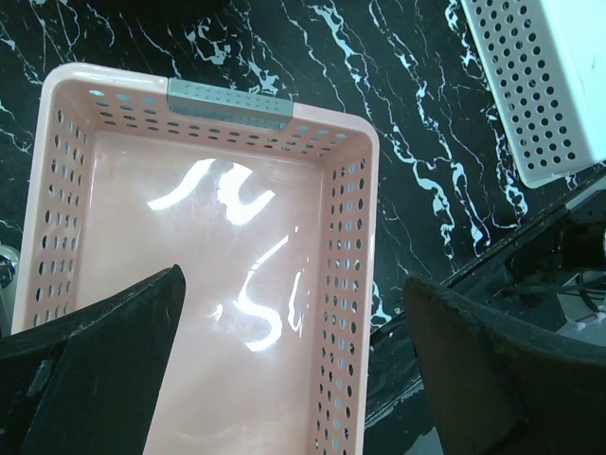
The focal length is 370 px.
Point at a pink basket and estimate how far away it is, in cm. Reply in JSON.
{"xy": [244, 189], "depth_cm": 31.8}
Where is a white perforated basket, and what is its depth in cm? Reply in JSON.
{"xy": [540, 46], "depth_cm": 38.5}
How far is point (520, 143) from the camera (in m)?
0.442
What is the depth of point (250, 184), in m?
0.320
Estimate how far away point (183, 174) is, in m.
0.303
